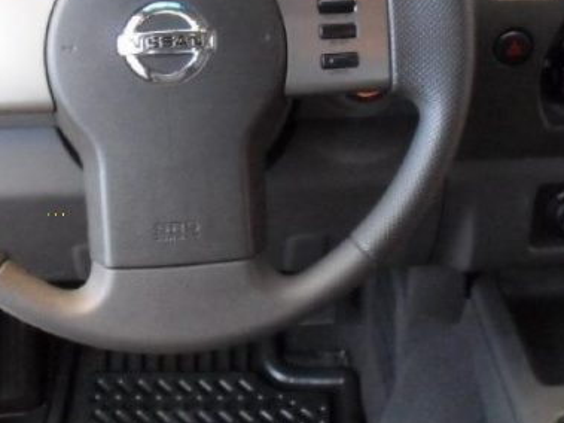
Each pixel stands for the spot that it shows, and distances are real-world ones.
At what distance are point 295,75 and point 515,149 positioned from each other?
1.25 feet

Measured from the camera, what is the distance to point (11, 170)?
1.23 meters

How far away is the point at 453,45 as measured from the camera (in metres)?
0.96

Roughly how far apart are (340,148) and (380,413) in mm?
554

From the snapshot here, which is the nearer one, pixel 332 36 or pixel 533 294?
pixel 332 36

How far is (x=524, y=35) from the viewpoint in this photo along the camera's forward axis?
1.12 m

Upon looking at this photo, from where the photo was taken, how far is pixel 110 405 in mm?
1700

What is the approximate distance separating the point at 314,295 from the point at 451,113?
21 cm

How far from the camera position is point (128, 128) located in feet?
3.13

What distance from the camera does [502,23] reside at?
3.64 ft

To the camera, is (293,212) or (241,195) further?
(293,212)

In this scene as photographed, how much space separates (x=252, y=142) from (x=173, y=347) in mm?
201

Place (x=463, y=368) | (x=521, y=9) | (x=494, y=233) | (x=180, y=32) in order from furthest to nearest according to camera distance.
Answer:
(x=463, y=368) → (x=494, y=233) → (x=521, y=9) → (x=180, y=32)

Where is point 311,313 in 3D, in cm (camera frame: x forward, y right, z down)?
(100, 3, 10)

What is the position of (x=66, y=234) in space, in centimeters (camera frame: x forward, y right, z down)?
(129, -26, 3)

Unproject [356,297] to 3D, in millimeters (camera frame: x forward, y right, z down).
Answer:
(1722, 122, 139)

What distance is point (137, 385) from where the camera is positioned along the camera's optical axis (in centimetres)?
173

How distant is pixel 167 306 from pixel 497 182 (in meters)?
0.49

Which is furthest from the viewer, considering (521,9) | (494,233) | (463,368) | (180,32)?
(463,368)

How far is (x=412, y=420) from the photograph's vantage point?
1534 mm

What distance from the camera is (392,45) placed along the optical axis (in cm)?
96

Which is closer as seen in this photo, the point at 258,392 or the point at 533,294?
the point at 533,294

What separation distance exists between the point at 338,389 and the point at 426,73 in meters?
0.86
